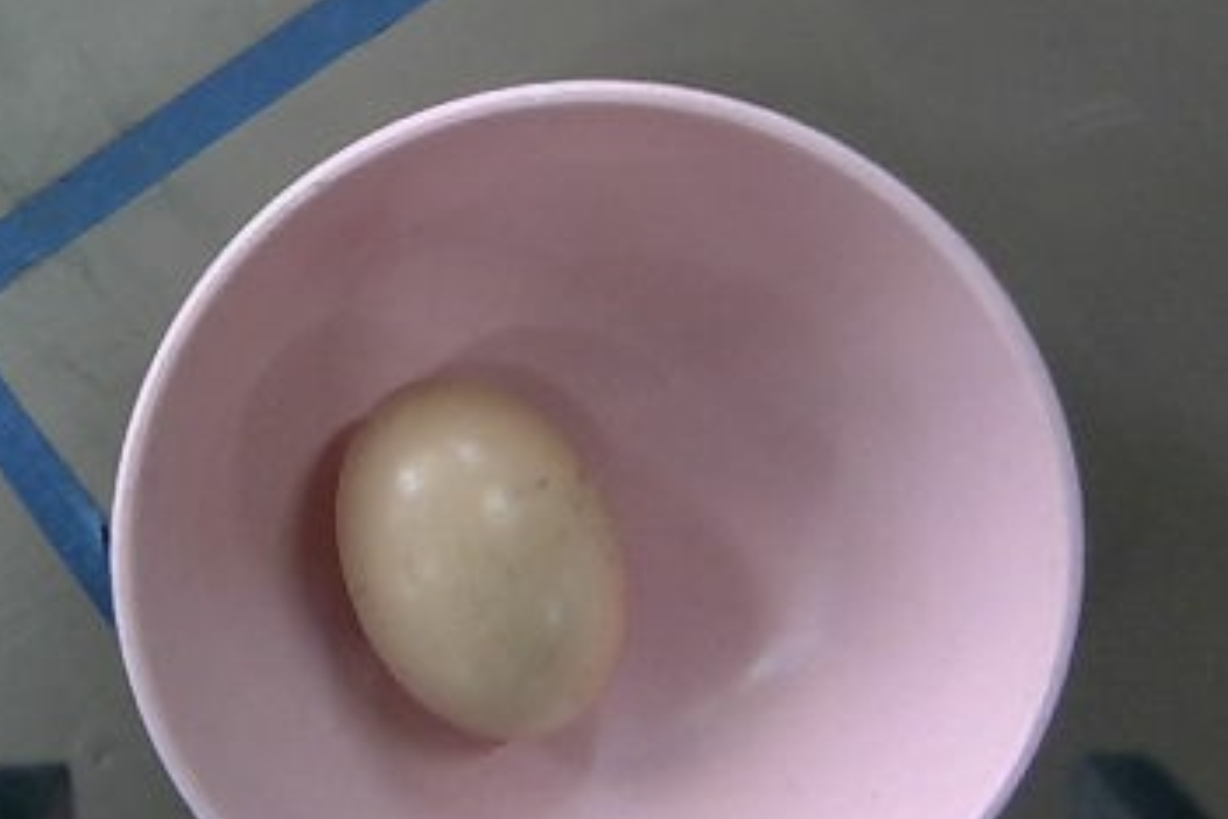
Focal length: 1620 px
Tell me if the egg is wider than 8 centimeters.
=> Nope
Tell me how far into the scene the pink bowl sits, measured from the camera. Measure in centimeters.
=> 23.7
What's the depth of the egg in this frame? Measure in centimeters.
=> 24.6
